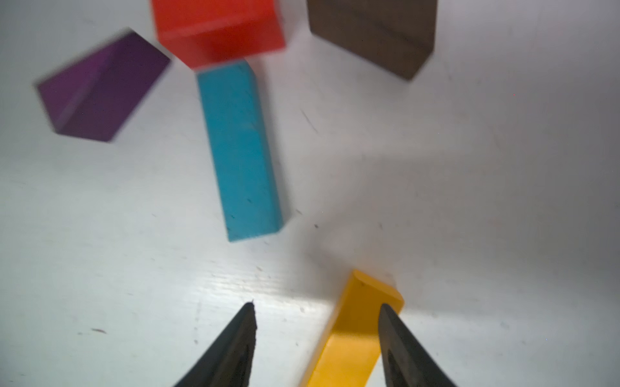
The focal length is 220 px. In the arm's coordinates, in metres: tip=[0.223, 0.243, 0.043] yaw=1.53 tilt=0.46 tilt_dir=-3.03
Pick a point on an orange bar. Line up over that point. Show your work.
Orange bar: at (352, 335)
Where the gripper would land: (316, 280)
Gap right in the image ≈ 0.020 m
Gap up in the image ≈ -0.022 m
Image right, in the arm's axes = (cos(yaw), sin(yaw)) = (cos(1.53), sin(1.53)) = (0.041, 0.999)
Image up, in the arm's axes = (-sin(yaw), cos(yaw)) = (-0.999, 0.041)
Move = gap right · image right + gap up · image up = 0.020 · (0.041, 0.999) + (-0.022) · (-0.999, 0.041) = (0.023, 0.019) m
Target = tip + move = (0.223, 0.243) + (0.023, 0.019) = (0.246, 0.262) m
Length of the move = √(0.023² + 0.019²) = 0.030 m
Lined up to begin with (within 0.02 m)? 0.030 ≥ 0.02, so no
